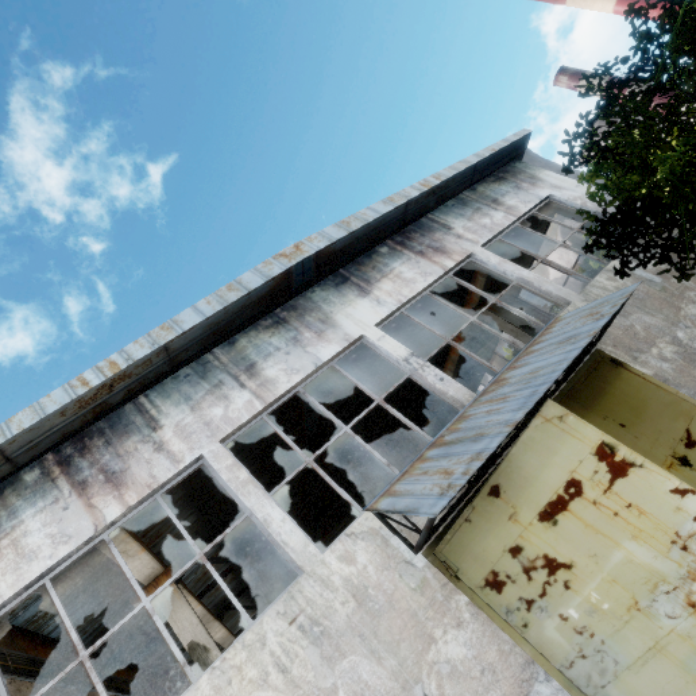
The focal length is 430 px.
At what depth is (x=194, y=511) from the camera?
39.6 feet

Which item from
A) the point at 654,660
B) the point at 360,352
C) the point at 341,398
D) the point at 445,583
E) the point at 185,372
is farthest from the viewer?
the point at 341,398

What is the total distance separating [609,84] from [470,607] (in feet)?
32.9

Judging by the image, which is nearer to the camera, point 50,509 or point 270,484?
point 50,509

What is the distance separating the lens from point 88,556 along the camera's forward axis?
372 inches

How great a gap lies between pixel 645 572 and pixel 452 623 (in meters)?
2.37

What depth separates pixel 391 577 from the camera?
20.0ft

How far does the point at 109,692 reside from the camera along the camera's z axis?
1080cm

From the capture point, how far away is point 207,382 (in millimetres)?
8259

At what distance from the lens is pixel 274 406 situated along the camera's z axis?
26.7 ft

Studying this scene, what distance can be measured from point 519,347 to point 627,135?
15.8 feet

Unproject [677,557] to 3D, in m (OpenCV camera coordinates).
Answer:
(3.49, 2.25, 4.82)

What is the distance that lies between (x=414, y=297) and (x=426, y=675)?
7.23 m

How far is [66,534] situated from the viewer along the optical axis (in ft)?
20.4

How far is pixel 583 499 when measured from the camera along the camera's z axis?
5269 mm

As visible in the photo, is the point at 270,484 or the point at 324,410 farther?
the point at 270,484

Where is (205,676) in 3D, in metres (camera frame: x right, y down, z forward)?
(-1.80, 4.14, 5.18)

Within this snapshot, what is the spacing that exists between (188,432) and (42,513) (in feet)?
8.22

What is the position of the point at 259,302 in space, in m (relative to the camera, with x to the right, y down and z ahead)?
(-1.98, -0.99, 9.45)

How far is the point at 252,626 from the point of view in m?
5.58

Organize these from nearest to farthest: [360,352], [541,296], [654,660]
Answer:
[654,660] → [541,296] → [360,352]

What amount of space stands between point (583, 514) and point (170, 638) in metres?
5.53

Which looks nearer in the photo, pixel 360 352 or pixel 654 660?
pixel 654 660
